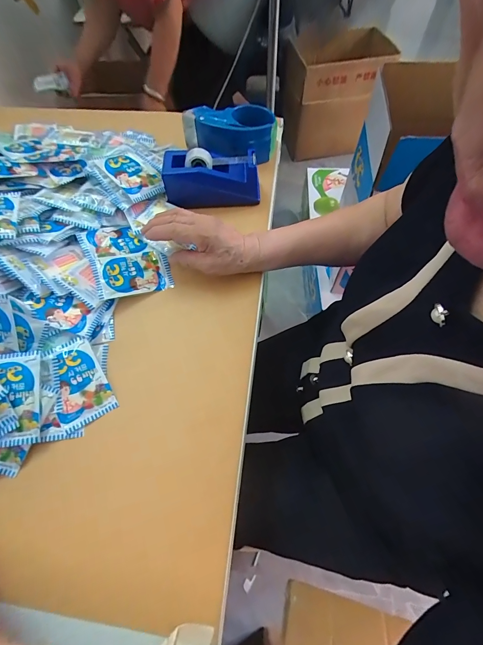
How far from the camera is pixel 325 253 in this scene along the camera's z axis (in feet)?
1.463

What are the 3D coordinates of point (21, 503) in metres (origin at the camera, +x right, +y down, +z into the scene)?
(-0.240, 0.196, 0.333)

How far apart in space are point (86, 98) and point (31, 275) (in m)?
1.045

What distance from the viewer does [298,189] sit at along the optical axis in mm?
1388

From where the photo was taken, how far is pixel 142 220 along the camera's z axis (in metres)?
0.469

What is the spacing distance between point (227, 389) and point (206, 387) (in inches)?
1.10

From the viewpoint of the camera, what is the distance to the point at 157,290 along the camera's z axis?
44.6 cm

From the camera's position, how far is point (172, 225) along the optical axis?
0.391 meters

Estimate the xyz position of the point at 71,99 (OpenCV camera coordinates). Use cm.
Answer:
(-56.7, -74.2, 101.6)

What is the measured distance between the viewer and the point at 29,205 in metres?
0.427

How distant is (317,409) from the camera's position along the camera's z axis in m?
0.419

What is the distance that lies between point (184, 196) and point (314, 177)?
814mm

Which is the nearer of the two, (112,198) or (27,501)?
(27,501)

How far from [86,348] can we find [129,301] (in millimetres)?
85

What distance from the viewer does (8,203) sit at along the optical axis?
0.408m

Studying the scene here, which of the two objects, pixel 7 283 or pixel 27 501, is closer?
pixel 27 501

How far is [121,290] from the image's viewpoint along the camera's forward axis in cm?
42.5

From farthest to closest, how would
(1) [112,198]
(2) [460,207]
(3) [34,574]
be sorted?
(1) [112,198] > (3) [34,574] > (2) [460,207]

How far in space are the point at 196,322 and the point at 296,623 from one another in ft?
1.348

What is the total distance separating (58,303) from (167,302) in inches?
5.44

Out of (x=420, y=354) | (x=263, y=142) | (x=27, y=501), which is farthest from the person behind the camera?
(x=263, y=142)

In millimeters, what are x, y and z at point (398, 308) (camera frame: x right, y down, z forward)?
(136, -12, 271)
